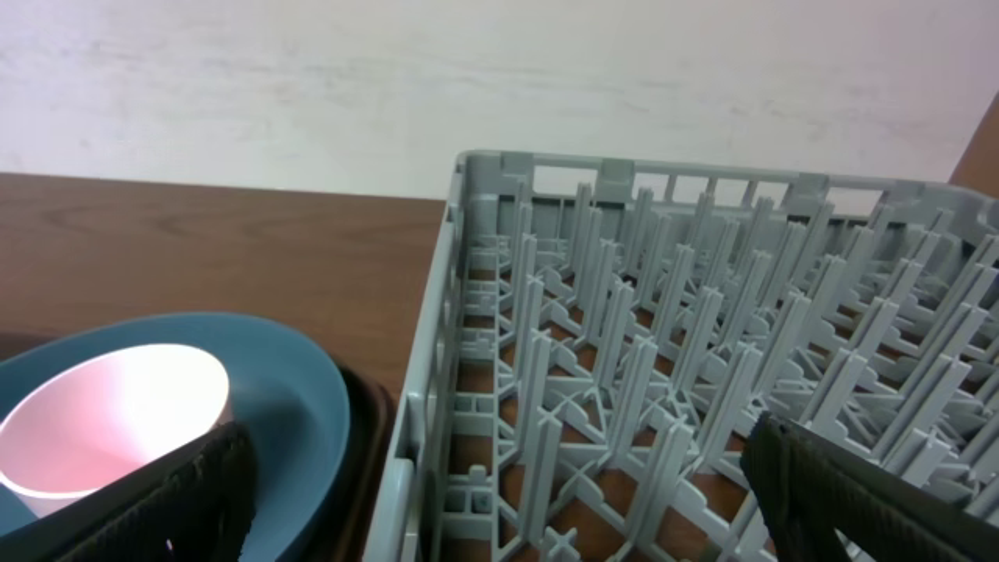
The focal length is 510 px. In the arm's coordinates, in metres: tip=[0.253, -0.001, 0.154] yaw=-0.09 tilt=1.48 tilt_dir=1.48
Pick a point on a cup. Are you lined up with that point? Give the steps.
Cup: pixel (130, 405)
Going straight down, the gripper lands: below the image
Offset right in the image: about -0.159 m
Offset up in the image: about 0.099 m
Image right, in the arm's axes = (cos(yaw), sin(yaw)) = (cos(-0.09), sin(-0.09)) = (0.996, -0.090)
Image up, in the arm's axes = (-sin(yaw), cos(yaw)) = (0.090, 0.996)
Move = offset right * image right + offset up * image up = -0.159 * (0.996, -0.090) + 0.099 * (0.090, 0.996) = (-0.149, 0.113) m
New position = tip + move = (0.253, -0.001) + (-0.149, 0.113) = (0.104, 0.112) m
Length of the move = sqrt((-0.149)^2 + 0.113^2) = 0.187 m
Lined up (within 0.02 m)? 0.187 >= 0.02, so no
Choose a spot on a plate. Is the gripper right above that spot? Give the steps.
Plate: pixel (286, 380)
Going straight down, the gripper lands: below the image
Offset right in the image: about -0.120 m
Offset up in the image: about 0.167 m
Image right, in the arm's axes = (cos(yaw), sin(yaw)) = (cos(-0.09), sin(-0.09)) = (0.996, -0.090)
Image up, in the arm's axes = (-sin(yaw), cos(yaw)) = (0.090, 0.996)
Move = offset right * image right + offset up * image up = -0.120 * (0.996, -0.090) + 0.167 * (0.090, 0.996) = (-0.104, 0.177) m
New position = tip + move = (0.253, -0.001) + (-0.104, 0.177) = (0.149, 0.176) m
Length of the move = sqrt((-0.104)^2 + 0.177^2) = 0.205 m
Lined up (within 0.02 m)? 0.205 >= 0.02, so no
